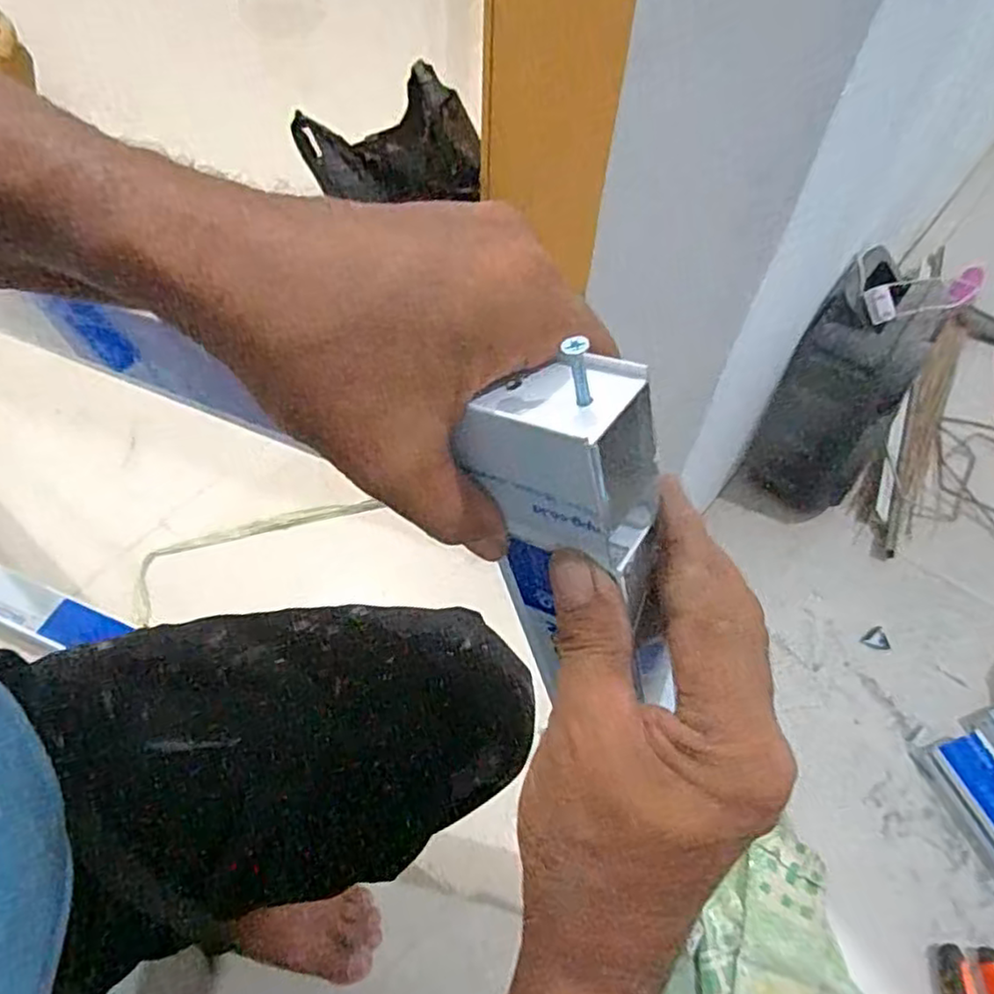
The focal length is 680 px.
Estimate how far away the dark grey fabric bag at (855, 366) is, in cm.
86.0
